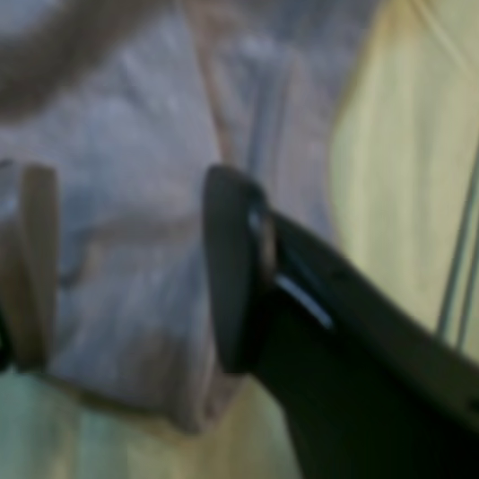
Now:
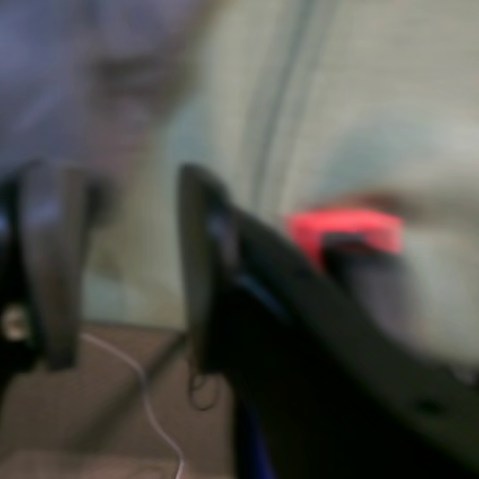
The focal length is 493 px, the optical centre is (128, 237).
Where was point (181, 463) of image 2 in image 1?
out of view
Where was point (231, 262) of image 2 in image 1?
on the gripper
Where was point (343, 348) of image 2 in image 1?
on the gripper
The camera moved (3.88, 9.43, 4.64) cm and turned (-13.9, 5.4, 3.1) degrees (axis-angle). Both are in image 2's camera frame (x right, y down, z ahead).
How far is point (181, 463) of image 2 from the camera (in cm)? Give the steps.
In image 1: out of view, so can't triangulate
Depth by eye ~ 92.8 cm
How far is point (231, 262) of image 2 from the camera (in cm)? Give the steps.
In image 1: it moves with the camera, so can't triangulate
Depth by eye ~ 8.8 cm
